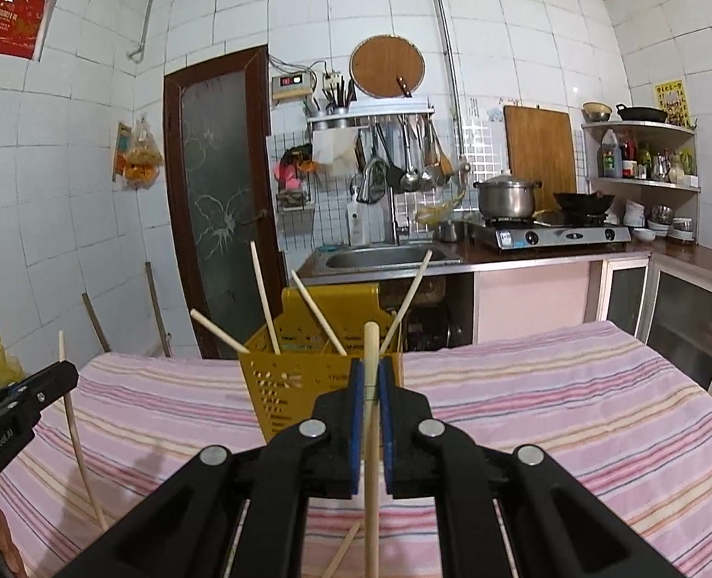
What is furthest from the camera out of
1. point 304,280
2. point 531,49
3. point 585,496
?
point 531,49

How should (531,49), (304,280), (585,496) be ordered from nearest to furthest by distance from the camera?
(585,496) → (304,280) → (531,49)

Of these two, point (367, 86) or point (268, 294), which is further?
point (268, 294)

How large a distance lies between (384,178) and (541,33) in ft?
4.556

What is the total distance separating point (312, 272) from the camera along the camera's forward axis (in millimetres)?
1122

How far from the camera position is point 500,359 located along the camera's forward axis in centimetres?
42.8

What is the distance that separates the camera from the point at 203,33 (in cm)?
124.0

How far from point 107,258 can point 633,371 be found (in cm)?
195.8

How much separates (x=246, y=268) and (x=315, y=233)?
431 millimetres

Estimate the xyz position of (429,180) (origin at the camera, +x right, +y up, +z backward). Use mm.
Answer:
(336, 501, -1397)

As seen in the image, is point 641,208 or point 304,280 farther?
point 641,208

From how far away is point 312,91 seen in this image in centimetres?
133.2

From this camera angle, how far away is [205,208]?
157.0 cm

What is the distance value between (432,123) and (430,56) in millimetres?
391

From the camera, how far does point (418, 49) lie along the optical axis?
1266 mm

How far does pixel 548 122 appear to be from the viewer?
1335 mm

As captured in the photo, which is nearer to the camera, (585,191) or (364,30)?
(364,30)

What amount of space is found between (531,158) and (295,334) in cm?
160.3

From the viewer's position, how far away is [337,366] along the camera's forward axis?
0.273 metres

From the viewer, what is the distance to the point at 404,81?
1322mm

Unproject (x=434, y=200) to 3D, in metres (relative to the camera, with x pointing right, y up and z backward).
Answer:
(0.375, 0.425, -1.473)

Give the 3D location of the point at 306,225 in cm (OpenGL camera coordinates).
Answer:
(-24.8, 31.2, -156.0)

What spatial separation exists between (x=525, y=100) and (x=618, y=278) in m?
1.039
